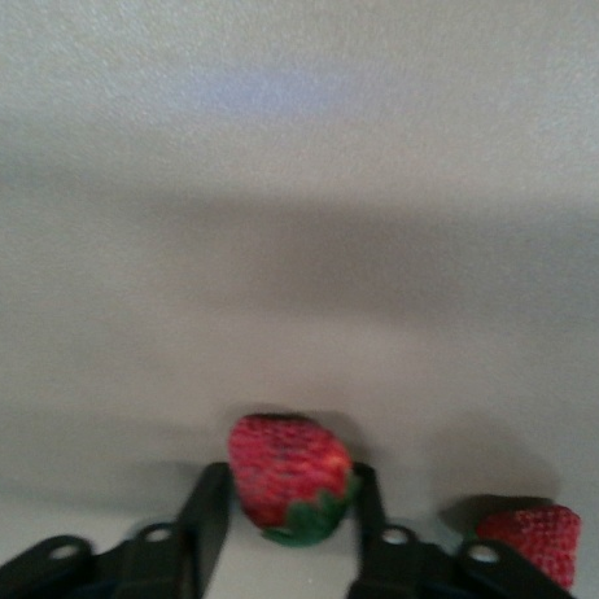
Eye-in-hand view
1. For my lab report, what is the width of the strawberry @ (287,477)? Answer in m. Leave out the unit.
0.033
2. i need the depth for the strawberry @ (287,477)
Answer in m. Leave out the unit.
0.130
